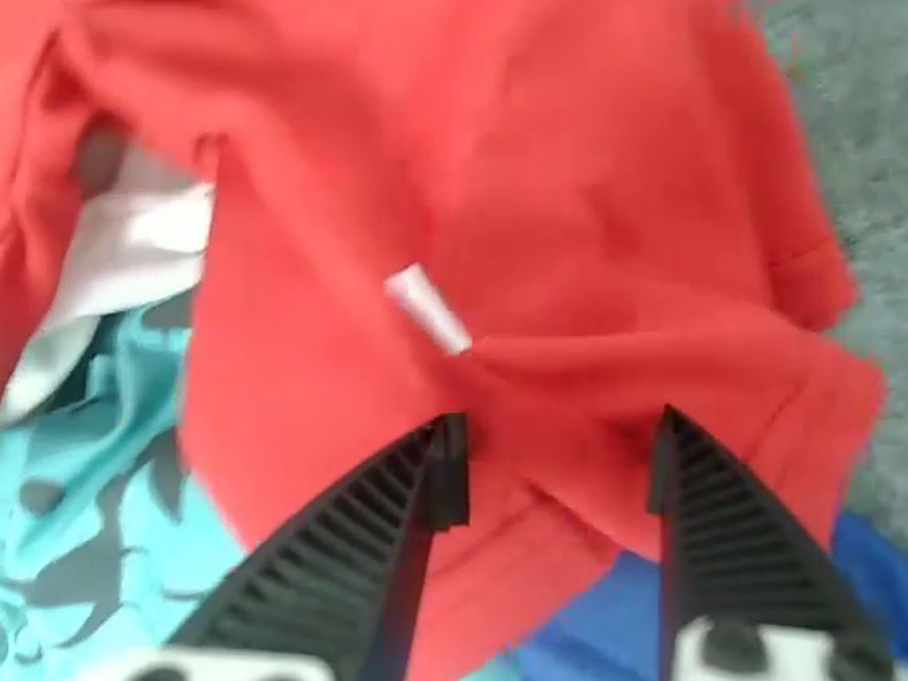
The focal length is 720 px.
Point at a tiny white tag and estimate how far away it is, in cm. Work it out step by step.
Position in the image: (409, 286)
Endpoints: (399, 272), (458, 353)
Apparent size = √((458 − 399)² + (353 − 272)²) = 100 px
Actual size ≈ 1.7 cm
Depth = focal length × actual size / apparent size = 720 × 1.7 / 100 = 12.2 cm
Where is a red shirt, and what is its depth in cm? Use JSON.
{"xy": [544, 115], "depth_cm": 13.2}
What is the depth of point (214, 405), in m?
0.128
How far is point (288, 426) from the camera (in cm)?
12.4
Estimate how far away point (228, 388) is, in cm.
12.8
